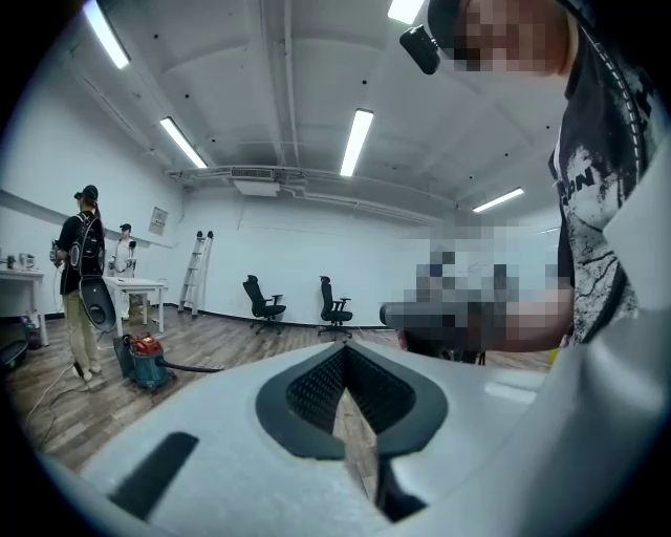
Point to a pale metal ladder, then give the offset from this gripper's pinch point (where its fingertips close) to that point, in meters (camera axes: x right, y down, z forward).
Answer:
[196, 271], offset (-3.129, -0.015, 2.631)

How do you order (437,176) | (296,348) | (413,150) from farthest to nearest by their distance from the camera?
(437,176), (413,150), (296,348)

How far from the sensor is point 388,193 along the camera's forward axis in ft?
11.560

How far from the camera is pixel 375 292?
3.526m

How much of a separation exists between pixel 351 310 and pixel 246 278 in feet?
7.739

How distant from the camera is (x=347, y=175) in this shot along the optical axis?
2341 millimetres

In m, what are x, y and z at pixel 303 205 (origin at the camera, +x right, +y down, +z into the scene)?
(-0.861, -1.475, 3.440)

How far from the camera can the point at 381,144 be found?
2500 millimetres

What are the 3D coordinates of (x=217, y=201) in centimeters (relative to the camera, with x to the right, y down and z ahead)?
(-294.7, -161.2, 306.7)

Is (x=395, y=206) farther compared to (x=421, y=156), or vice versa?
(x=395, y=206)

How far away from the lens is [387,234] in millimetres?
3713

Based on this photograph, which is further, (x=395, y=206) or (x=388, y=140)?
(x=395, y=206)

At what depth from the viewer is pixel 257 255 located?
3.162 meters

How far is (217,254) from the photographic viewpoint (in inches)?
117.61

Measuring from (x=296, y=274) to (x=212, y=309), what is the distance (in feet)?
6.728

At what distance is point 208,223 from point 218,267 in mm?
1110

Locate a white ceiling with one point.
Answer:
(284,85)

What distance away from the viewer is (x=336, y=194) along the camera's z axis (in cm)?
322.7

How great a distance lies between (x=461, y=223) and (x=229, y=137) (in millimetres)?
5963
